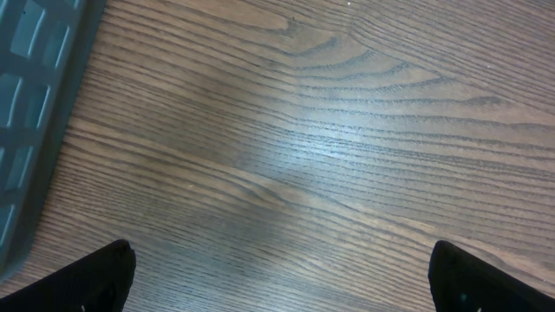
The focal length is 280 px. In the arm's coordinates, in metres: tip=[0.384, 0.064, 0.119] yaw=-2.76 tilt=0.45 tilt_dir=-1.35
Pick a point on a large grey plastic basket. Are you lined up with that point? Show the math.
Large grey plastic basket: at (47, 26)
Where the gripper would land: (264, 197)
Gap right in the image ≈ -0.117 m
Gap up in the image ≈ 0.099 m
Image right, in the arm's axes = (cos(yaw), sin(yaw)) = (cos(-2.76), sin(-2.76)) = (-0.928, -0.372)
Image up, in the arm's axes = (-sin(yaw), cos(yaw)) = (0.372, -0.928)
Move = gap right × image right + gap up × image up = -0.117 × (-0.928, -0.372) + 0.099 × (0.372, -0.928) = (0.145, -0.048) m
Goal = tip + move = (0.384, 0.064) + (0.145, -0.048) = (0.529, 0.016) m
Distance to move = √(0.145² + (-0.048)²) = 0.153 m
Lined up (within 0.02 m)? 0.153 ≥ 0.02, so no
